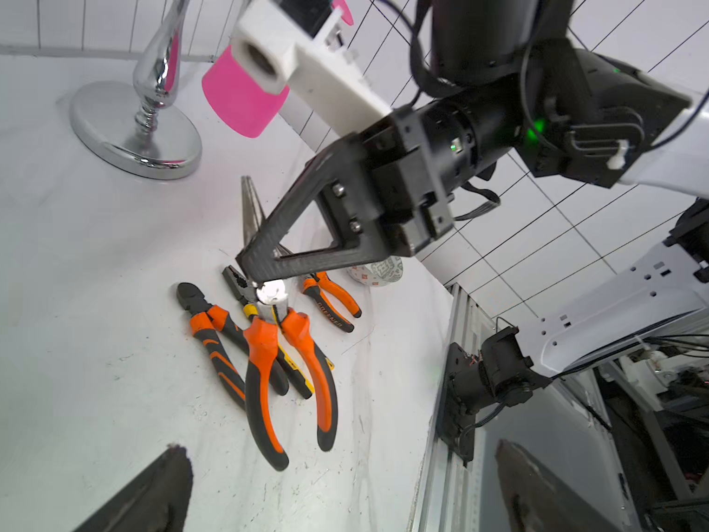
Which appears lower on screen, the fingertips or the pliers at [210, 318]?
The fingertips

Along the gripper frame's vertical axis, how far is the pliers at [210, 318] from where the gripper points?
0.097 meters down

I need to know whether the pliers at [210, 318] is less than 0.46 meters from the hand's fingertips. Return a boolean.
True

